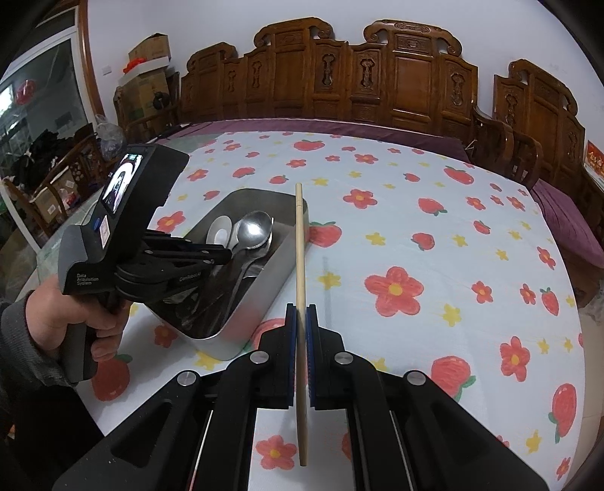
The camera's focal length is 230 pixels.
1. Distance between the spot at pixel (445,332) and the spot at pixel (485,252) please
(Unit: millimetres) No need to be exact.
~165mm.
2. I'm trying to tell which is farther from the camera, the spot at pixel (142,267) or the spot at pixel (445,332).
The spot at pixel (445,332).
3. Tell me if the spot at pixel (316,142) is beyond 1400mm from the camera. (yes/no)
No.
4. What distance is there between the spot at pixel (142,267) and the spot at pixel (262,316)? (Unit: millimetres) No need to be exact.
~137mm.
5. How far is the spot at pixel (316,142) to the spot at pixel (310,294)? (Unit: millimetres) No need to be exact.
~467mm.
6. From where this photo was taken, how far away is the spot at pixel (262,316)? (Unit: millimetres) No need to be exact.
~233mm.
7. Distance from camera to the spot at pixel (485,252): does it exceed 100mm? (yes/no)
Yes.
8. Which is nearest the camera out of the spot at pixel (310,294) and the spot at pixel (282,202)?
The spot at pixel (310,294).
